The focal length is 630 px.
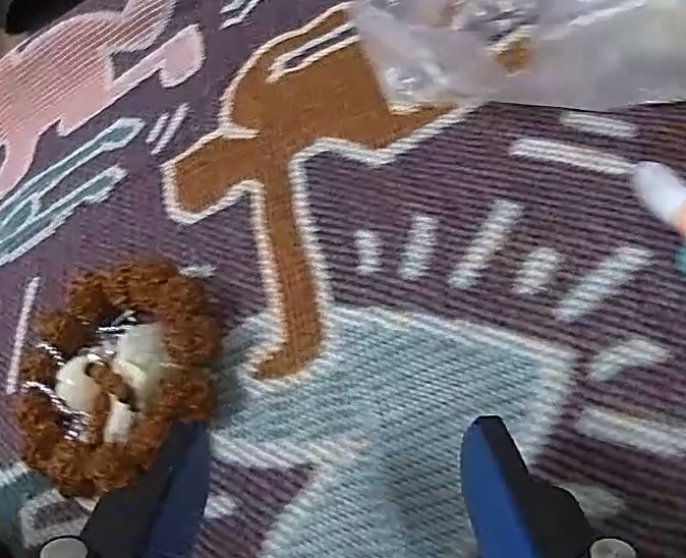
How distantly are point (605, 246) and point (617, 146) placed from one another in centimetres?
3.9

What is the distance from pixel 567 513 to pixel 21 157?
1.265 feet

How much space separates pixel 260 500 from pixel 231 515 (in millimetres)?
10

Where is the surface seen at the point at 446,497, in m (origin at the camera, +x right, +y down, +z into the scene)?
(0.026, 0.054, 0.148)

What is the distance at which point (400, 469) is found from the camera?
15.7 centimetres

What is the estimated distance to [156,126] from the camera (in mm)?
302

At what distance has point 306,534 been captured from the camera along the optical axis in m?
0.157

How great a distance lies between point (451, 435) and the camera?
156 mm

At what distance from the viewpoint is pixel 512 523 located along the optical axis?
3.29 inches

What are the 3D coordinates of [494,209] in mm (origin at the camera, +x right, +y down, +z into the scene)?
(47, -22, 190)

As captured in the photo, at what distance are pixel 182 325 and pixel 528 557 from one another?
0.142 meters

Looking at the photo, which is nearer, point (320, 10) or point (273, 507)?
point (273, 507)

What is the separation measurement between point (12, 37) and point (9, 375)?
1.479 feet

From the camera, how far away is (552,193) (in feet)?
0.604

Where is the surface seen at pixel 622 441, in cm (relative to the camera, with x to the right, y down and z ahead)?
(6.7, 3.9, 13.7)

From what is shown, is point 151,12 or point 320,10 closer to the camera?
point 320,10

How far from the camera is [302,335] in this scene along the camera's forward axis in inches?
7.63

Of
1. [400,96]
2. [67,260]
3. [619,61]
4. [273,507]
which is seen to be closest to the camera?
[619,61]

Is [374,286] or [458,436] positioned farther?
[374,286]

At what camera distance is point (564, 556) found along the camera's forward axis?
0.074 metres

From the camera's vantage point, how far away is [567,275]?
16.7 centimetres

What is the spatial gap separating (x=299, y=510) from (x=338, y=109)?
0.156 m

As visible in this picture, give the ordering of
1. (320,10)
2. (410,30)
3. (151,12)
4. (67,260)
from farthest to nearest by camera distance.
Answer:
(151,12), (320,10), (67,260), (410,30)
